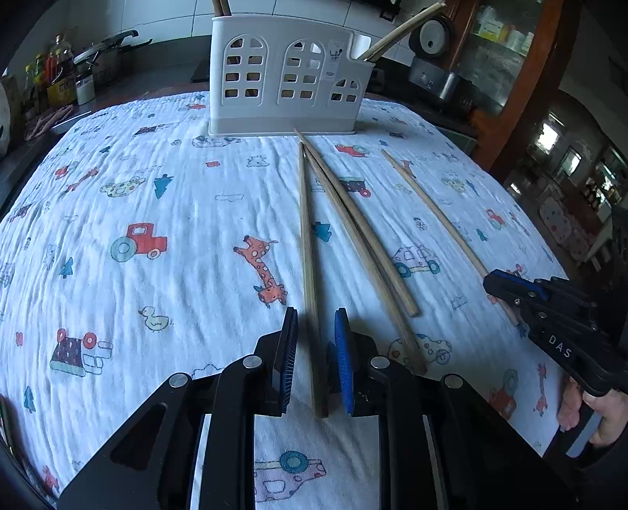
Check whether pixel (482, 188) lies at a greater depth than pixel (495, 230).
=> Yes.
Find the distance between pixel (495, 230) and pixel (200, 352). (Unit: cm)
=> Best guess: 31.6 centimetres.
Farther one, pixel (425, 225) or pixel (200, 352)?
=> It's pixel (425, 225).
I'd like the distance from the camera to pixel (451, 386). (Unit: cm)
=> It's 6.0 centimetres away.
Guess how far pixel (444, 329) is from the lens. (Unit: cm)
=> Maybe 14.0 centimetres.
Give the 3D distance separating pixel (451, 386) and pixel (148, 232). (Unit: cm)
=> Roughly 18.7 centimetres.
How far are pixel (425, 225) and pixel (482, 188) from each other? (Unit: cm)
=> About 20.3 centimetres.
